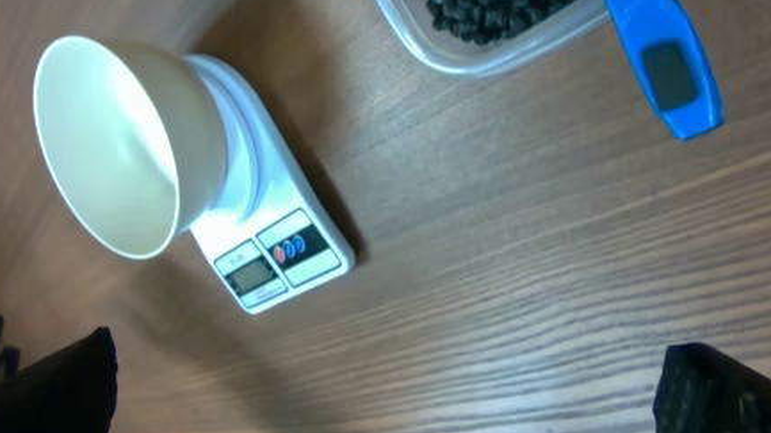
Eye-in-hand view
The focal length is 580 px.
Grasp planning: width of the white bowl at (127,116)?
16.3 centimeters
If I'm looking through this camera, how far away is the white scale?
47.0 centimeters
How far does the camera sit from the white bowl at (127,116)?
46.7 centimeters
